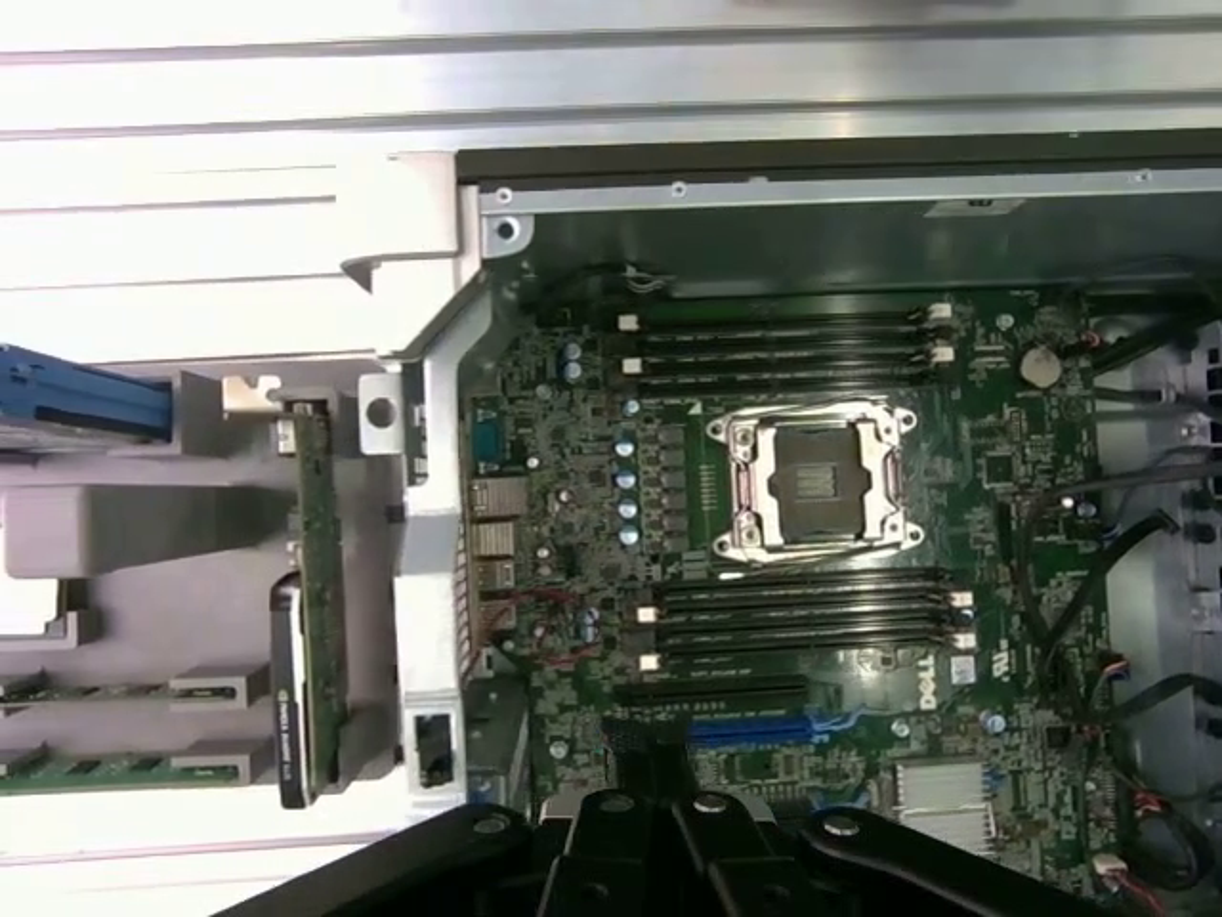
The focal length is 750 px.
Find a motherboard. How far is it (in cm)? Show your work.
Location: (745, 507)
Edge pixels: (784, 298), (793, 819)
Size in pixels = sqrt((793 - 784)^2 + (819 - 298)^2) = 521 px
Real size: about 25.0 cm
Distance from the camera = focal length * real size / size in pixels = 750 * 25.0 / 521 = 36.0 cm
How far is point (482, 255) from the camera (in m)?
0.215
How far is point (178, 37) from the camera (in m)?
0.381
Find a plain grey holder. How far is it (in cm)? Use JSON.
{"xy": [69, 530], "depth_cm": 23.0}
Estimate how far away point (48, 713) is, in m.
0.362
